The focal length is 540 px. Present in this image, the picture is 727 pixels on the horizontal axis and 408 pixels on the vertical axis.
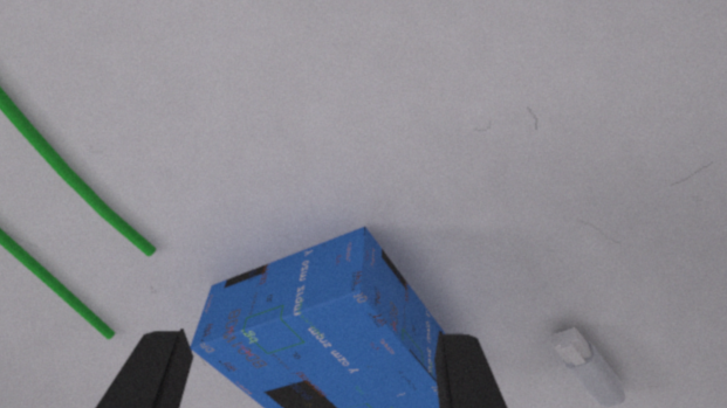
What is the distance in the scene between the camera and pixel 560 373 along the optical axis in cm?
27.1

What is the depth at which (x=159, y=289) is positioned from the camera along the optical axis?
0.245 m

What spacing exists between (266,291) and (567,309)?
5.16 inches

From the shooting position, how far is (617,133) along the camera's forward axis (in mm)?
181

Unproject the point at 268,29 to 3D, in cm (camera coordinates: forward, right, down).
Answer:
(16.4, -2.9, -5.3)

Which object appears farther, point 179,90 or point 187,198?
point 187,198

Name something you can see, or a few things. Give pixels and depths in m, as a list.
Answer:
- box (324, 333): 0.203 m

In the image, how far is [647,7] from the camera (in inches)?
6.06

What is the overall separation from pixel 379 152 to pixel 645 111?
87 millimetres

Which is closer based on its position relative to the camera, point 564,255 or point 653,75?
point 653,75

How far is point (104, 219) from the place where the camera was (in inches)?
8.34

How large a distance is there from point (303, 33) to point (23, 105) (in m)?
0.102

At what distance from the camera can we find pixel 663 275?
22.3 centimetres

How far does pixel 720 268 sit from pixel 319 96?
174 millimetres

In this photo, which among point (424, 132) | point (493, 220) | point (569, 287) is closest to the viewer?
point (424, 132)

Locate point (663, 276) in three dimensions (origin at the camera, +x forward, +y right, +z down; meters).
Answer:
(0.223, 0.123, 0.030)

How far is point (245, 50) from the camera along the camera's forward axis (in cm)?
16.9

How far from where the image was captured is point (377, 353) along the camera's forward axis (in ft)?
0.687
